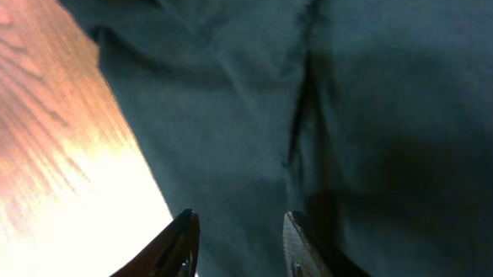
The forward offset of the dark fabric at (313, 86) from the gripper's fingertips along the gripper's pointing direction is 1.7 in.
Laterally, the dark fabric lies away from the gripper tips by 1.2 in to the right.
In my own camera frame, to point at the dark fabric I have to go up.
